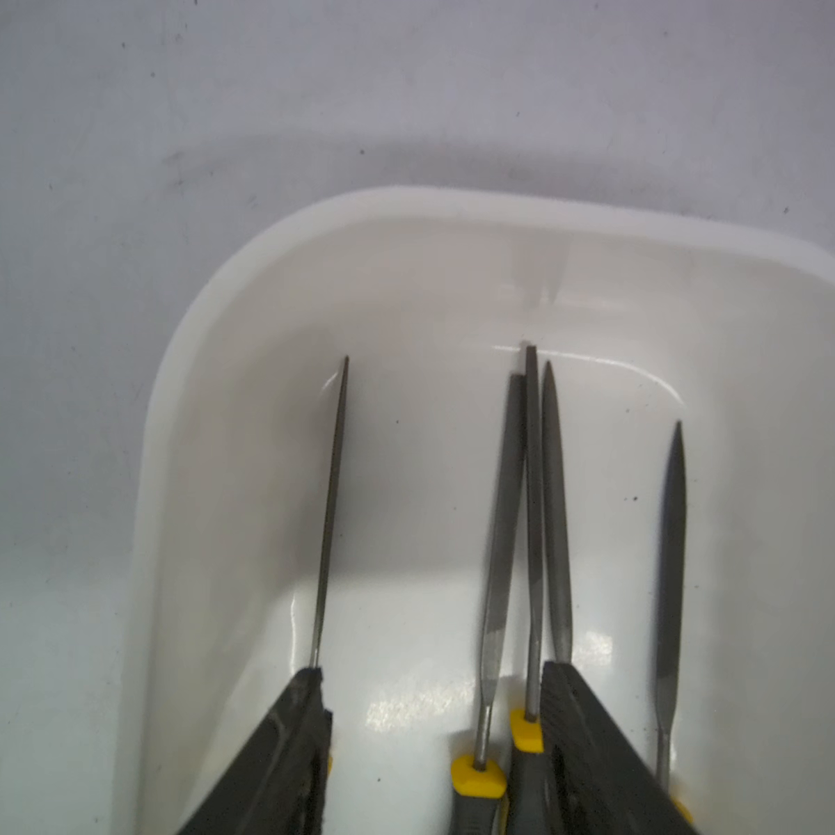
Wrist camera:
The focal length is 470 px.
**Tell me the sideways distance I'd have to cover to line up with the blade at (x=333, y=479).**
Best guess: 1.1 inches to the left.

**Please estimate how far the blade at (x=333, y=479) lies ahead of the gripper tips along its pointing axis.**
2.5 inches forward.

